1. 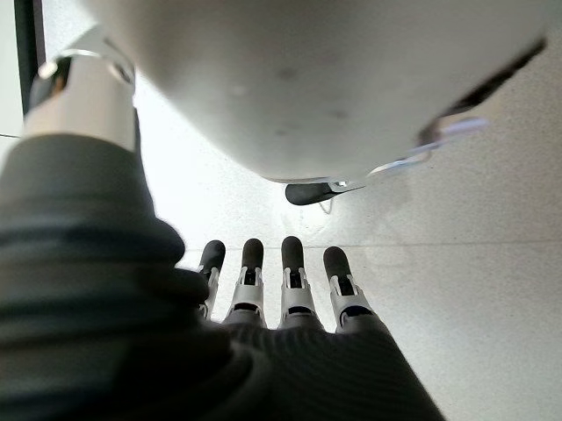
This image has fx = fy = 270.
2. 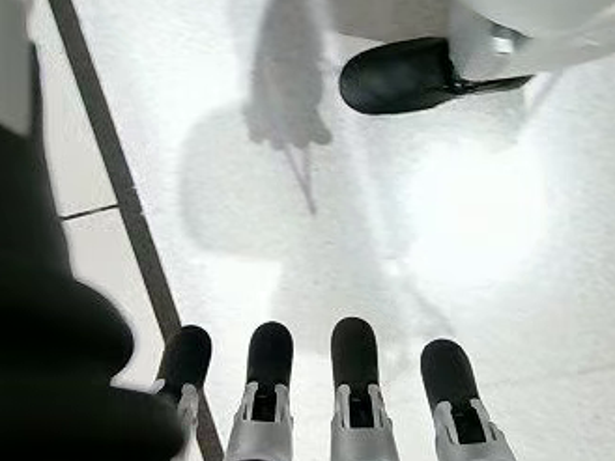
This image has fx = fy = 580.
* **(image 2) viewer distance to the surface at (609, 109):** 565 millimeters
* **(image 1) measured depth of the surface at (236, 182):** 669 millimeters
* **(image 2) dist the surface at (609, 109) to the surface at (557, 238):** 129 millimeters
